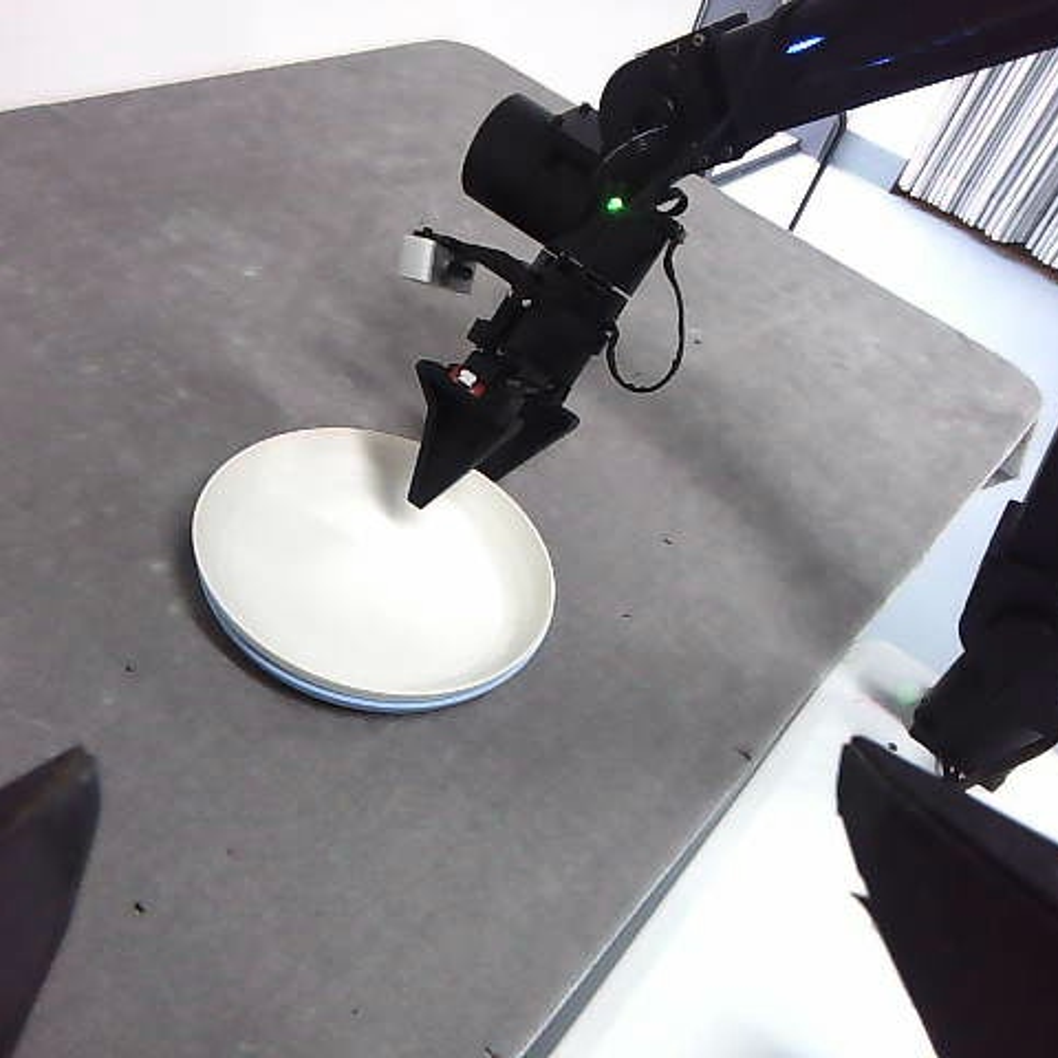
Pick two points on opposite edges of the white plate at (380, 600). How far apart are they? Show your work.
Actual span ≈ 20.2 cm
Opposite edges: (194, 513), (547, 625)
Apparent span = √((547 - 194)² + (625 - 513)²) = 370 px
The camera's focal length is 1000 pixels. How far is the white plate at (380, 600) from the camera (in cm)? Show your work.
Distance = focal length · actual span / apparent span = 1000 · 20.2 / 370 = 54.6 cm
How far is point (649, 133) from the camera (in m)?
0.49
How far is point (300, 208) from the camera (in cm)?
85.1
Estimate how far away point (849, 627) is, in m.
0.65
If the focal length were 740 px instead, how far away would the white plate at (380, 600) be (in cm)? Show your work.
Distance = focal length · actual span / apparent span = 740 · 20.2 / 370 = 40.4 cm
